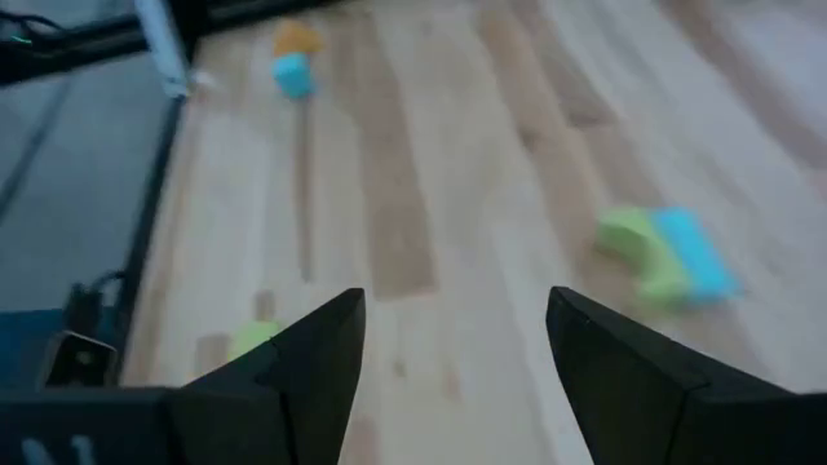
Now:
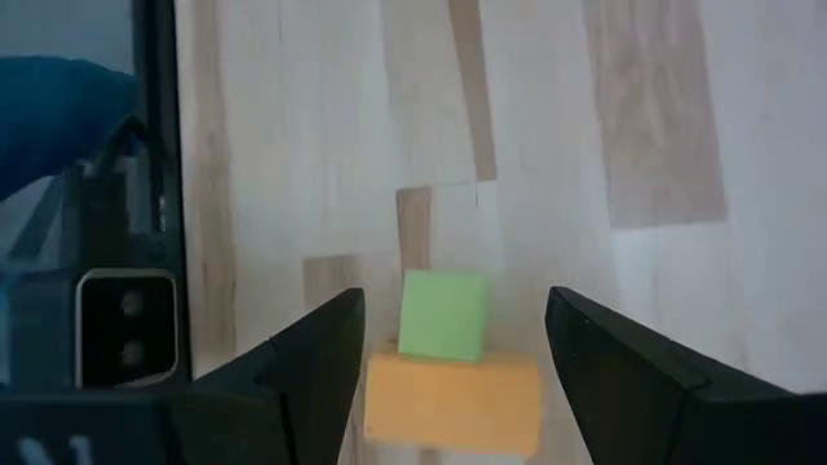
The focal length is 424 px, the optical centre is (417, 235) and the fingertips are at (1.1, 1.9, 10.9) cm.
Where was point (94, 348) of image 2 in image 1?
[55, 374]
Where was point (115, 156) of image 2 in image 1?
[101, 284]
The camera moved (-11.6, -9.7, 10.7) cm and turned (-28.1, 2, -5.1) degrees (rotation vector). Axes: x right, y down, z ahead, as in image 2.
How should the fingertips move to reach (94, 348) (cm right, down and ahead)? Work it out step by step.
Match in image 1: (55, 374)
Lens distortion: small
Corrected for the turn = (55, 374) rotated by (28.1, -2, 5.1) degrees = (34, 128)
Shift in y = 128 - 348 = -220 px
Pixels from centre = 128 - 235 = -107 px
Depth = (focal length · move down - pixels from centre · move ahead) / shift = (424 · (-9.7) - (-107) · 10.7) / (-220) = (-4112.8 - (-1144.9)) / (-220) = -2967.9 / (-220) = 13.5 cm
Right of the camera = (x - centre x) · depth / focal length = (94 - 417) · 13.5 / 424 = -10.3 cm
Down from the camera = (y - centre y) · depth / focal length = (348 - 235) · 13.5 / 424 = 3.6 cm
Offset = (right, down, depth) - fingertips = (-10.3, 3.6, 13.5) - (1.1, 1.9, 10.9) = (-11.4, 1.7, 2.6) cm
Is that point where the fingertips would close? no
